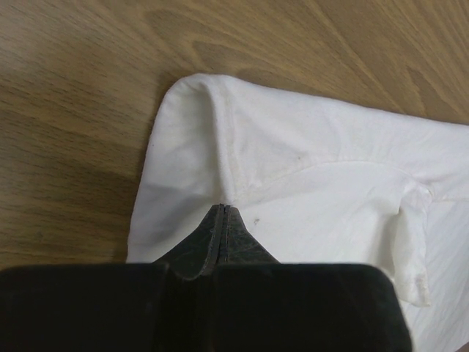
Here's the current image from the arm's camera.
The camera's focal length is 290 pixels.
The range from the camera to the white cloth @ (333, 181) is 20.5 cm.
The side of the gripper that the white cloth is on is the right.
